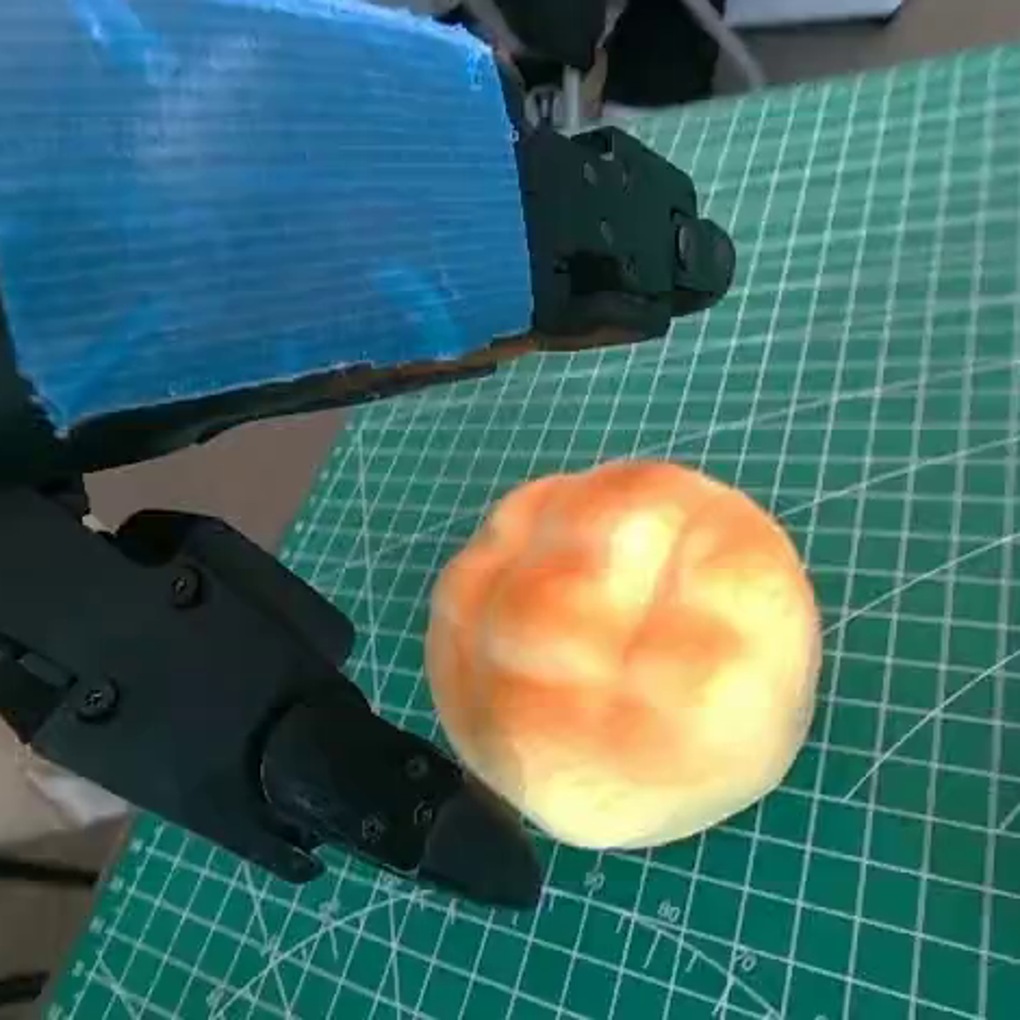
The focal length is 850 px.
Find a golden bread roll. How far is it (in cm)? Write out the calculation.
Location: (621, 630)
Edge pixels: (434, 696), (816, 614)
Span in the image = √((816 − 434)² + (696 − 614)²) = 391 px
Actual span ≈ 7.1 cm
Distance from the camera = focal length × actual span / span in the image = 850 × 7.1 / 391 = 15.4 cm
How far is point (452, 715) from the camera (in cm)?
15.8
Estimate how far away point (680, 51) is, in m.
1.16
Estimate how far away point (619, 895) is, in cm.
16.4
